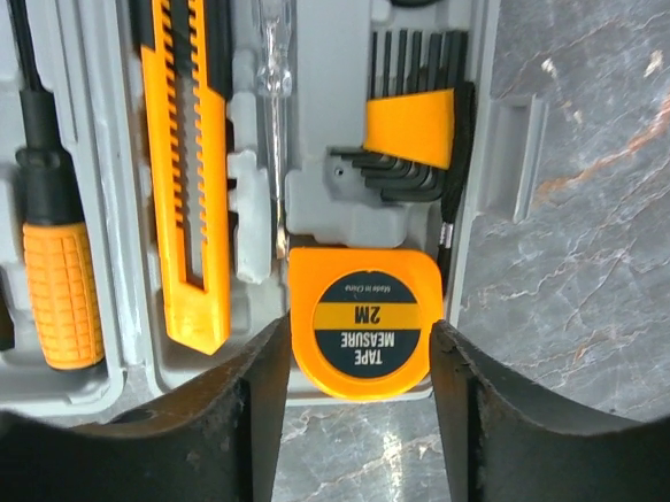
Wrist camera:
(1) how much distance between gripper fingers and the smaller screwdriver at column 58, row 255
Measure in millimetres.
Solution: approx. 104 mm
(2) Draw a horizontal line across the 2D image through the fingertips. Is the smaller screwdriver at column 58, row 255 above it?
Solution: yes
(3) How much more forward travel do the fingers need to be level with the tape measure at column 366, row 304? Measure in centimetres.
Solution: approx. 1.7 cm
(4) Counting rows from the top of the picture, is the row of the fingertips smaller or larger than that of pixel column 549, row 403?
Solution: smaller
